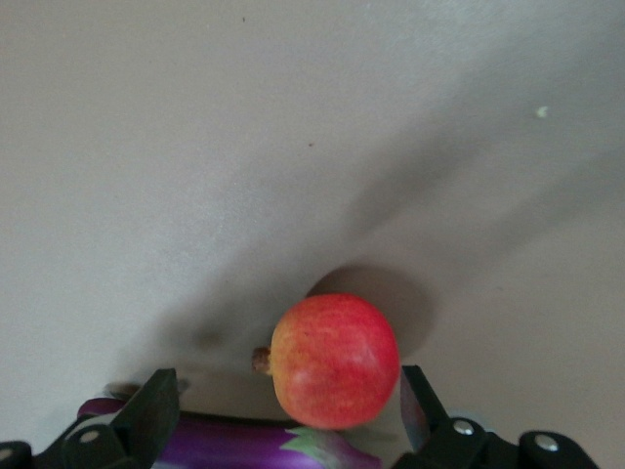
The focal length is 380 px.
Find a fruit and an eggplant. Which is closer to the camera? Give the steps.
Fruit: at (334, 362), depth ≈ 19.6 cm
Eggplant: at (225, 446), depth ≈ 28.3 cm
Comparison: 19.6 < 28.3
Closer to the camera: fruit
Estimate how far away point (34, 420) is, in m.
0.360
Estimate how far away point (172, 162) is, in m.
0.241
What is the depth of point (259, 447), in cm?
27.9
